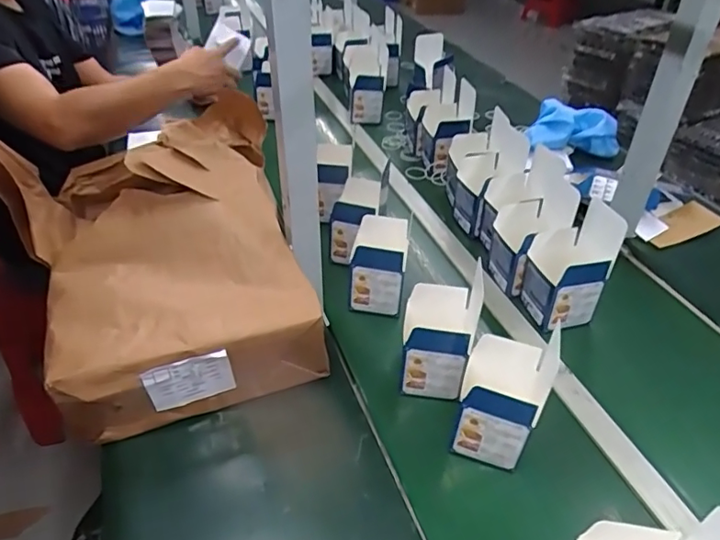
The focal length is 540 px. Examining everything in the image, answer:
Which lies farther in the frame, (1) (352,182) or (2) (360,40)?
(2) (360,40)

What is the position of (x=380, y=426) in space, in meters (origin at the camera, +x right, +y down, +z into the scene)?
(0.029, 0.222, 0.765)

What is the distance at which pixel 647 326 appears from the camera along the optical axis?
0.81m

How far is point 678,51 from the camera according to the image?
0.73 metres

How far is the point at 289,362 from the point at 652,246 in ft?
2.14

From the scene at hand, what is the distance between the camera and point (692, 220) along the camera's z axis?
3.106 ft

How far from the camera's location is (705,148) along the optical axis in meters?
1.89

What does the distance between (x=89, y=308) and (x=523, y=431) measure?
21.11 inches

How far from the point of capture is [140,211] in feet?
2.54

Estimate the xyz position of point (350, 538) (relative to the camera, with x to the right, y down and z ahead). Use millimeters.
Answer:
(-10, 279, 561)

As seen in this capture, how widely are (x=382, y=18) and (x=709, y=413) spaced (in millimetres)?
1123

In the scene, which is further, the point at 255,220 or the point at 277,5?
the point at 255,220

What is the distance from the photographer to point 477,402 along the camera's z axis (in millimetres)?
576

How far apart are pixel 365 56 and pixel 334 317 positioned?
766 mm

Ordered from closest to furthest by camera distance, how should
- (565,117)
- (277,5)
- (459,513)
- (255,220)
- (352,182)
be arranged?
(277,5) < (459,513) < (255,220) < (352,182) < (565,117)

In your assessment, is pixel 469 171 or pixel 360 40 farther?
pixel 360 40

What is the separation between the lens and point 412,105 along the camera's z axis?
1.15 metres

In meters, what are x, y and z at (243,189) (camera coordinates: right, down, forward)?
(-0.174, -0.120, 0.806)

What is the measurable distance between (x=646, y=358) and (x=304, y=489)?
0.53 metres

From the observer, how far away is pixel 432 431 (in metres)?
0.72

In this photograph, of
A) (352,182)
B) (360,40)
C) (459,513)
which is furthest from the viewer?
(360,40)

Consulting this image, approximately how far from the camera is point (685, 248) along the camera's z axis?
0.91m

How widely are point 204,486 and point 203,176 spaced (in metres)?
0.43
